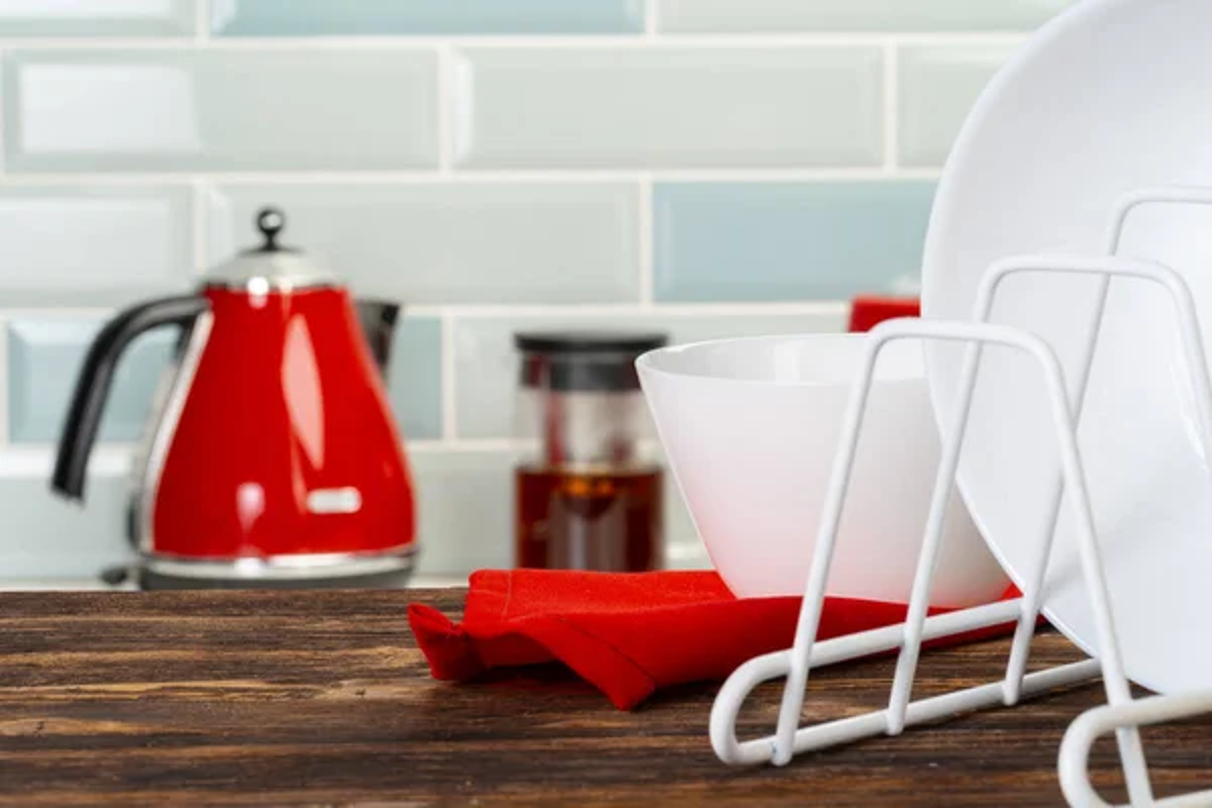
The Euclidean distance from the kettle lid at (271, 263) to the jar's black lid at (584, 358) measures 0.22 meters.
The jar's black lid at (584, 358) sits 1.75 meters from the camera.
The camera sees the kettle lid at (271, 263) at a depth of 1.69 meters.
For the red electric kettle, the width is 0.22 meters.
